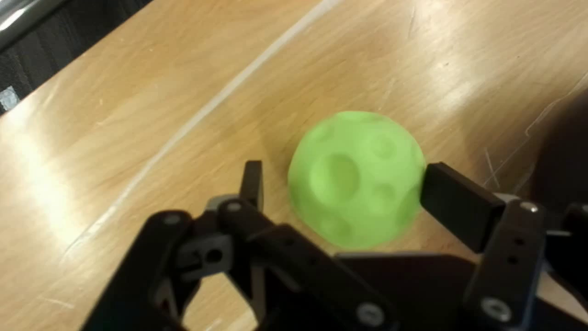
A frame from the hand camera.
Operator: Who's farther from the camera here, the point at [210, 168] or the point at [326, 199]?
Robot: the point at [210, 168]
Operator: What's the z-distance of the light green dimpled ball near [356, 184] from the camera in centimetres?
Robot: 13.9 cm
Operator: depth from camera for the point at [38, 35]
(Unit: centimetres)
Robot: 17.4 cm
Operator: distance from camera to the point at [351, 129] in centimetres?
Robot: 14.5 cm
Operator: Which of these is closer to the viewer: the point at [107, 40] or the point at [311, 182]?
Robot: the point at [311, 182]
Operator: Estimate the distance from the camera to the point at [424, 49]. (Unit: centimetres)
Robot: 19.7 cm
